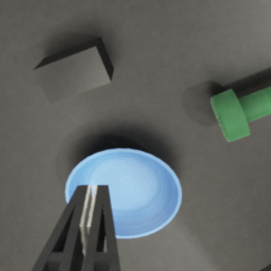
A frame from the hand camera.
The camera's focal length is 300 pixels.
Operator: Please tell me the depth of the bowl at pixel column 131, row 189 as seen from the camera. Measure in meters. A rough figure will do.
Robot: The bowl at pixel column 131, row 189 sits about 0.29 meters away.
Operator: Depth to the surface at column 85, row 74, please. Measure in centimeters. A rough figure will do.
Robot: I'd estimate 21 centimeters.
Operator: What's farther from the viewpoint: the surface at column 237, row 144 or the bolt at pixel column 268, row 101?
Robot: It's the surface at column 237, row 144.
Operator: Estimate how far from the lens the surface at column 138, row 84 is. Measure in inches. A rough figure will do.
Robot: The camera is 10 inches from the surface at column 138, row 84.
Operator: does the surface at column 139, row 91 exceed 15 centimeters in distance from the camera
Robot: Yes.
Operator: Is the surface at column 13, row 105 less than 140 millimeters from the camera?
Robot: No.
